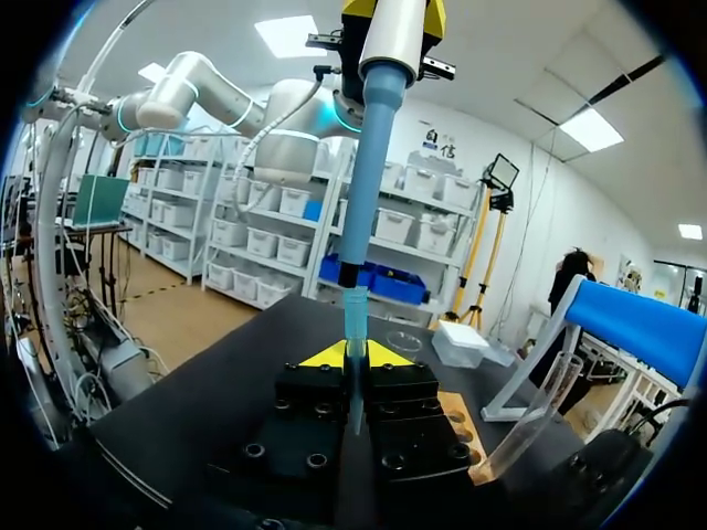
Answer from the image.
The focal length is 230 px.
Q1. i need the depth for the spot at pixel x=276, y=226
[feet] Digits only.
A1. 7.9

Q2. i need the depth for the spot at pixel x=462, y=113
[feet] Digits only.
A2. 6.8

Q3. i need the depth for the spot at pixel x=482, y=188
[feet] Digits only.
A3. 5.4

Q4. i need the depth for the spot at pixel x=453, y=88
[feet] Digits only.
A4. 5.6

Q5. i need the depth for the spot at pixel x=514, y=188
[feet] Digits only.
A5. 6.9

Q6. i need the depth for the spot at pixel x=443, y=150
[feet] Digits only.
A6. 7.1

